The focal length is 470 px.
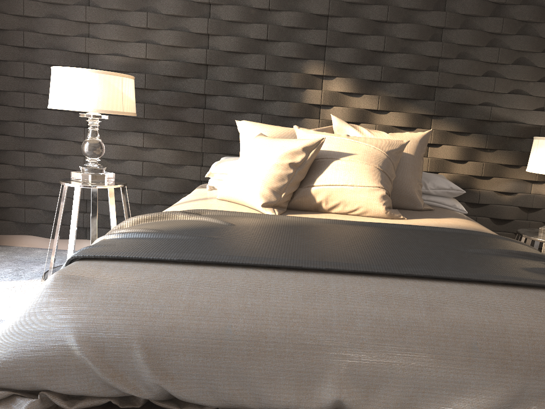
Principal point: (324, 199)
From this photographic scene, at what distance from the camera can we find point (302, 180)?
2.35m

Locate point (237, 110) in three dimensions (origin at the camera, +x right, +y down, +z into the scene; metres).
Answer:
(-0.60, -0.61, 3.22)

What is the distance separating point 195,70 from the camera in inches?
126

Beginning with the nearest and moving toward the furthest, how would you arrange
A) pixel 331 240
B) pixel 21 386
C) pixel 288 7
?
pixel 21 386 → pixel 331 240 → pixel 288 7

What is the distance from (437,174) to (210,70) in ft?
5.55

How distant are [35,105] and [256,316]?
2.79 metres

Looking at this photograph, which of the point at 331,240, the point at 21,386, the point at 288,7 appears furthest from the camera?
the point at 288,7

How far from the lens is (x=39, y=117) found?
3.20m

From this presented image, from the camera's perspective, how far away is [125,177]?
10.7ft

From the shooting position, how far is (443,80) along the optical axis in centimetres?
326

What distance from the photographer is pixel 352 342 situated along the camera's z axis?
4.02ft

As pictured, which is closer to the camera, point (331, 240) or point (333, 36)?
point (331, 240)

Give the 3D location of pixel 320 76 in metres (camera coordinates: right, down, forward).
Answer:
(-0.02, -0.85, 3.26)

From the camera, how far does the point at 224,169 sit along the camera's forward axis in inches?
112

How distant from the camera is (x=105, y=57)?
3.15 metres

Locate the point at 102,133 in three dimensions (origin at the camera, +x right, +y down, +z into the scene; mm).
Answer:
(-1529, -458, 3232)

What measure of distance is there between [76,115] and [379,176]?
2213 millimetres

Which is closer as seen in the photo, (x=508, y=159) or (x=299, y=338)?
(x=299, y=338)

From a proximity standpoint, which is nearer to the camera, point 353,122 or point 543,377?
point 543,377

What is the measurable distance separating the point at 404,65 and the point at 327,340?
8.04 feet

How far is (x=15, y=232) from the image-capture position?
3.32m

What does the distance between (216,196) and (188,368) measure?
1521mm

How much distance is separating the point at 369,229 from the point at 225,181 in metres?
0.83
